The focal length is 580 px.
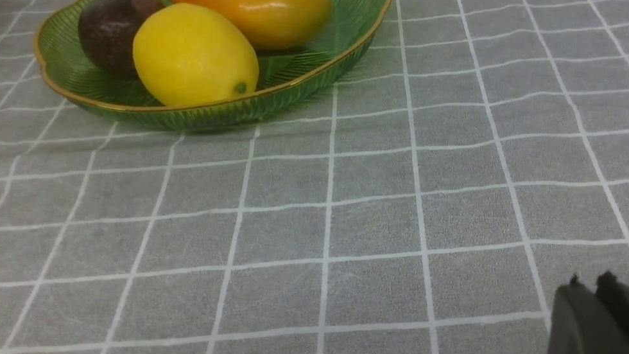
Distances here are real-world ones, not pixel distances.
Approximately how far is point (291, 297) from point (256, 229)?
0.05 meters

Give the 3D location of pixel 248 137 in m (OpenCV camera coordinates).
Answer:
(-0.042, -0.025, 0.380)

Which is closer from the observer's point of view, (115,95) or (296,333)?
(296,333)

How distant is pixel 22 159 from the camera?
401mm

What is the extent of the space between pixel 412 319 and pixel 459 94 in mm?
176

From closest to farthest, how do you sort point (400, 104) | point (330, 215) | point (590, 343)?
point (590, 343)
point (330, 215)
point (400, 104)

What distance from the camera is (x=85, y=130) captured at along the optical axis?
415mm

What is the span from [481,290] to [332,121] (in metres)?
0.16

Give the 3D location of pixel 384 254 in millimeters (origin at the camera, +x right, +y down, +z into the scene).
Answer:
(36, 39, 292)

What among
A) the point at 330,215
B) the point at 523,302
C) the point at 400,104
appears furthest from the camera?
the point at 400,104

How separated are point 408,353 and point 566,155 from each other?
15.3 cm

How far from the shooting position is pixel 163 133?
398 mm

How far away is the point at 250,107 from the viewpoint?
0.36m

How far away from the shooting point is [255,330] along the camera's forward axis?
27.3cm

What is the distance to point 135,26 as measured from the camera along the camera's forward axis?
1.333 ft

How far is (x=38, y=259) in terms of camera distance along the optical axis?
1.085ft

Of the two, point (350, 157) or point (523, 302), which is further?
point (350, 157)

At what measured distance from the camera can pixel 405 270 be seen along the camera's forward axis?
283 mm

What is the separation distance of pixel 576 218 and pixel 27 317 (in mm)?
280

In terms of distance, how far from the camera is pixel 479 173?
32.2cm

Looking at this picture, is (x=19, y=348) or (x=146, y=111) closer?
(x=19, y=348)

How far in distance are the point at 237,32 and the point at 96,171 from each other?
125 millimetres

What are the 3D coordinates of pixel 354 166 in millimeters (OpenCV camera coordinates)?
(24, -6, 344)
